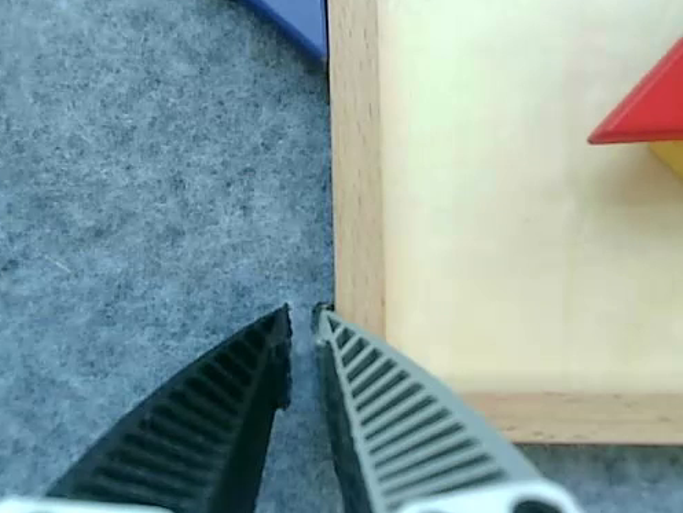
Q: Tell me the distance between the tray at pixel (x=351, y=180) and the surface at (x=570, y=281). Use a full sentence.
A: The direct distance between the tray at pixel (x=351, y=180) and the surface at (x=570, y=281) works out to 0.049 m.
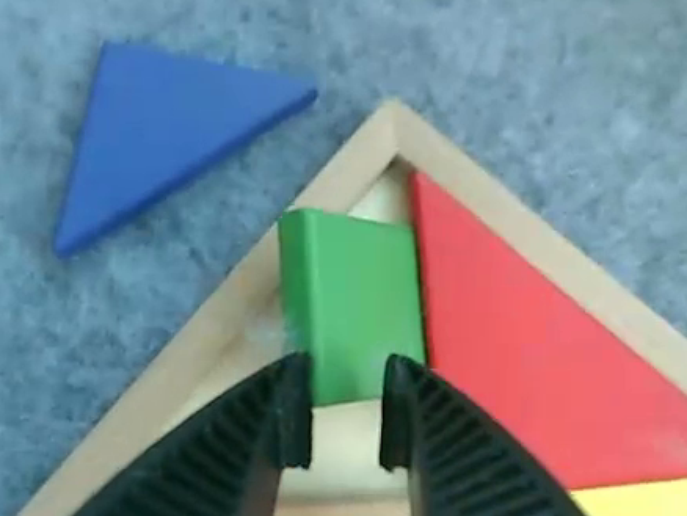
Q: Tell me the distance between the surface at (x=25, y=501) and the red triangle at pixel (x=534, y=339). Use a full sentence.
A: The direct distance between the surface at (x=25, y=501) and the red triangle at pixel (x=534, y=339) works out to 0.110 m.
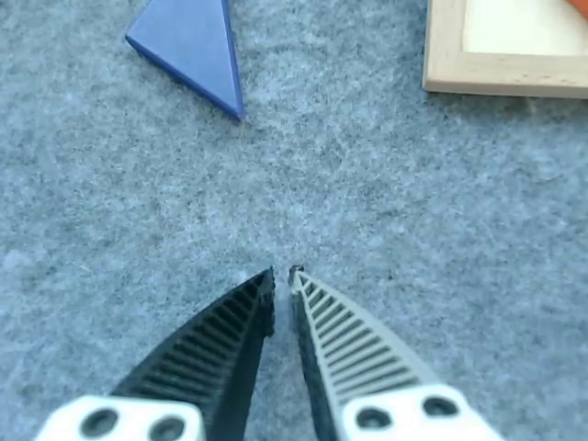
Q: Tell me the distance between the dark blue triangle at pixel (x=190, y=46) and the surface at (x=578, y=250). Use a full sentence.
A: The direct distance between the dark blue triangle at pixel (x=190, y=46) and the surface at (x=578, y=250) works out to 0.132 m.
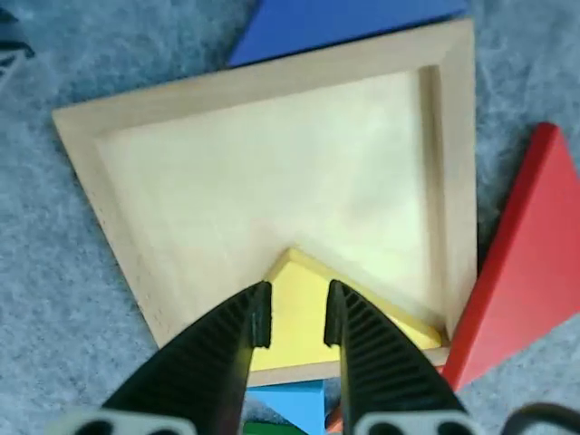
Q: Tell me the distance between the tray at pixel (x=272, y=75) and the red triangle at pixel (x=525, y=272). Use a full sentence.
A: The direct distance between the tray at pixel (x=272, y=75) and the red triangle at pixel (x=525, y=272) works out to 0.102 m.
